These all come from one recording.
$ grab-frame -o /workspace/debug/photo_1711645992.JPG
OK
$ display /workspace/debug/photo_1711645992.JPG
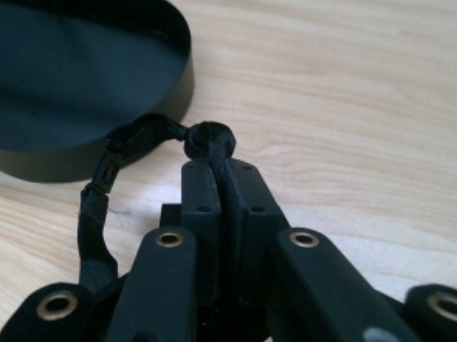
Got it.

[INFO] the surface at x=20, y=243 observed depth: 16cm
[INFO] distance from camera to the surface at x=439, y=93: 22cm
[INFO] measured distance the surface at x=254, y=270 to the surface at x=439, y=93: 20cm
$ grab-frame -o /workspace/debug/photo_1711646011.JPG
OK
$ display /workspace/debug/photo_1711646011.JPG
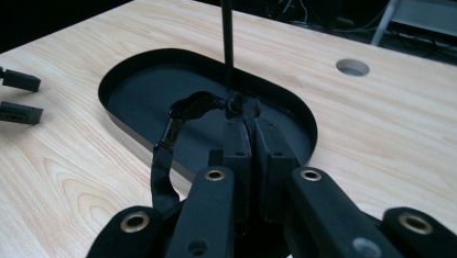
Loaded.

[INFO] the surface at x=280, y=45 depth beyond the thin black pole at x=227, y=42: 14cm
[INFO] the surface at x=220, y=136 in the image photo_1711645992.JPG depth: 14cm
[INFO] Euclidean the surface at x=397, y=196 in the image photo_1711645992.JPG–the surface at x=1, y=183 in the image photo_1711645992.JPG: 21cm
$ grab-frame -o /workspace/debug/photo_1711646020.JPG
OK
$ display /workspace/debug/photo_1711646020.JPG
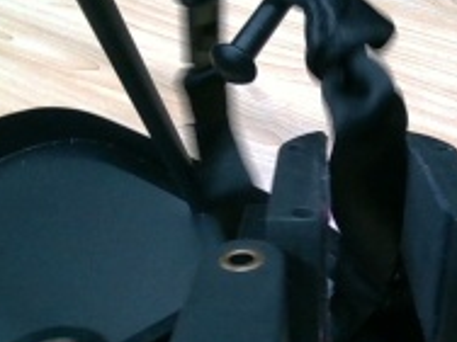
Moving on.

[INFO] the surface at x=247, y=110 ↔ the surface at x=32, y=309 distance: 16cm
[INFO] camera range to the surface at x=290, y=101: 33cm
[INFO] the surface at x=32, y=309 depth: 28cm
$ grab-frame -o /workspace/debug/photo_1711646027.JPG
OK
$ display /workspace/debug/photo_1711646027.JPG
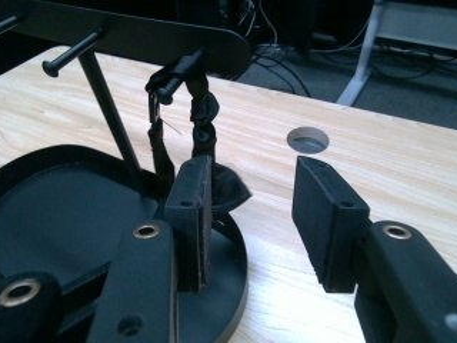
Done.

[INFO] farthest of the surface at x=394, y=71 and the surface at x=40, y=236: the surface at x=394, y=71
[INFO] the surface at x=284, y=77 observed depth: 165cm
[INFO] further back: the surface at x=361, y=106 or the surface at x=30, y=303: the surface at x=361, y=106
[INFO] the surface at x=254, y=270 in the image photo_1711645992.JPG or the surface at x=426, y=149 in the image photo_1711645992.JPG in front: the surface at x=254, y=270 in the image photo_1711645992.JPG
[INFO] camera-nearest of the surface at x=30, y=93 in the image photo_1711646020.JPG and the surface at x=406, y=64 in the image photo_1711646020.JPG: the surface at x=406, y=64 in the image photo_1711646020.JPG
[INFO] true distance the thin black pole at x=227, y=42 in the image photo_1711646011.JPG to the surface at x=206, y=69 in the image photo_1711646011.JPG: 9cm
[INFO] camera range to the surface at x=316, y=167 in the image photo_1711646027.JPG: 10cm
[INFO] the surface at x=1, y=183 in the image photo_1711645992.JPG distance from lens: 18cm
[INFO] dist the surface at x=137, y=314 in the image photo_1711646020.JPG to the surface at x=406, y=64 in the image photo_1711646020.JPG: 22cm
